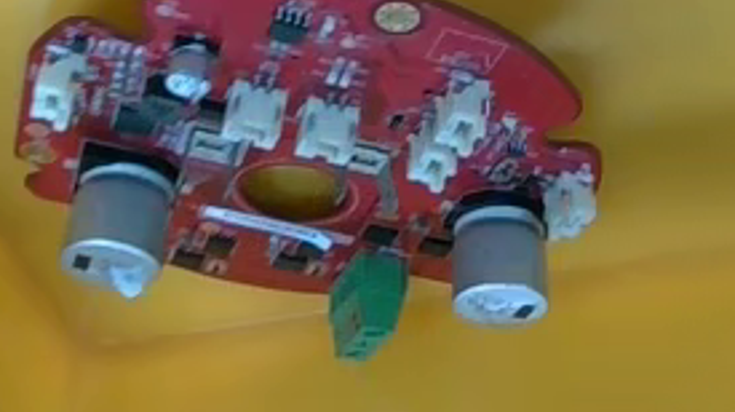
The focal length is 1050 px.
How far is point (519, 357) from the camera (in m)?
0.202
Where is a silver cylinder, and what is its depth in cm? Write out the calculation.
Pixel: (495, 266)
Edge pixels: (499, 204), (499, 325)
Span in the image = 325 - 204 = 121 px
Actual span ~ 2.1 cm
Depth = focal length * actual span / span in the image = 1050 * 2.1 / 121 = 18.2 cm
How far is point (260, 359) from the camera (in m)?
0.213
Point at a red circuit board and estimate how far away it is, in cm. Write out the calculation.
Pixel: (399, 62)
Edge pixels: (17, 132), (549, 132)
Span in the image = 549 - 17 = 532 px
Actual span ~ 8.3 cm
Depth = focal length * actual span / span in the image = 1050 * 8.3 / 532 = 16.4 cm
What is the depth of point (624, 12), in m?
0.162
